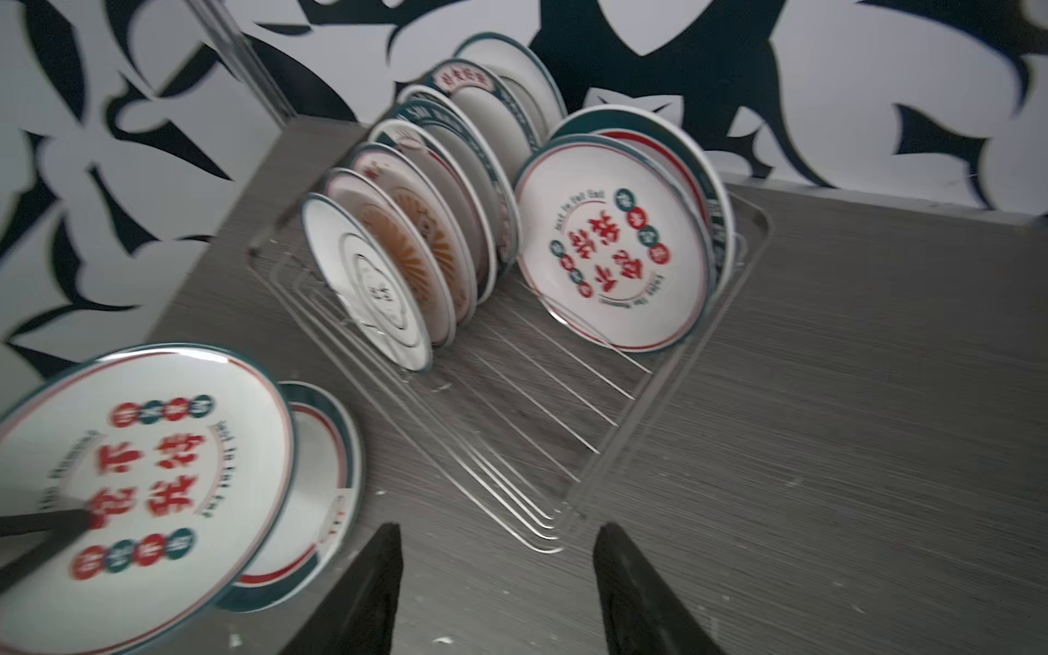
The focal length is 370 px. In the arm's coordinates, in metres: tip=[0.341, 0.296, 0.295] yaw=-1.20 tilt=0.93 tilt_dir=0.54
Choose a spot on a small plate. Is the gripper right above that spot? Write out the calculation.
Small plate: pixel (322, 506)
Going straight down, the gripper lands at: (566, 523)
Gap right in the image ≈ -0.232 m
Gap up in the image ≈ 0.015 m
Image right, in the arm's axes = (cos(yaw), sin(yaw)) = (cos(-1.20), sin(-1.20)) = (0.362, -0.932)
Image up, in the arm's axes = (-sin(yaw), cos(yaw)) = (0.932, 0.362)
Move = gap right × image right + gap up × image up = -0.232 × (0.362, -0.932) + 0.015 × (0.932, 0.362) = (-0.070, 0.222) m
Goal = tip + move = (0.341, 0.296) + (-0.070, 0.222) = (0.271, 0.518) m
Distance to move = √((-0.070)² + 0.222²) = 0.233 m
Lined up (within 0.02 m)? 0.233 ≥ 0.02, so no
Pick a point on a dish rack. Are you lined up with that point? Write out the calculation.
Dish rack: pixel (533, 408)
Going straight down, the gripper lands at: (566, 523)
Gap right in the image ≈ -0.026 m
Gap up in the image ≈ 0.102 m
Image right, in the arm's axes = (cos(yaw), sin(yaw)) = (cos(-1.20), sin(-1.20)) = (0.362, -0.932)
Image up, in the arm's axes = (-sin(yaw), cos(yaw)) = (0.932, 0.362)
Move = gap right × image right + gap up × image up = -0.026 × (0.362, -0.932) + 0.102 × (0.932, 0.362) = (0.086, 0.061) m
Goal = tip + move = (0.341, 0.296) + (0.086, 0.061) = (0.427, 0.357) m
Distance to move = √(0.086² + 0.061²) = 0.105 m
Lined up (within 0.02 m)? 0.105 ≥ 0.02, so no
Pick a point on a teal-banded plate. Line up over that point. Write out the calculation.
Teal-banded plate: pixel (631, 126)
Going straight down, the gripper lands at: (566, 523)
Gap right in the image ≈ 0.079 m
Gap up in the image ≈ 0.247 m
Image right, in the arm's axes = (cos(yaw), sin(yaw)) = (cos(-1.20), sin(-1.20)) = (0.362, -0.932)
Image up, in the arm's axes = (-sin(yaw), cos(yaw)) = (0.932, 0.362)
Move = gap right × image right + gap up × image up = 0.079 × (0.362, -0.932) + 0.247 × (0.932, 0.362) = (0.259, 0.016) m
Goal = tip + move = (0.341, 0.296) + (0.259, 0.016) = (0.600, 0.312) m
Distance to move = √(0.259² + 0.016²) = 0.259 m
Lined up before moving (within 0.02 m)? 0.259 ≥ 0.02, so no
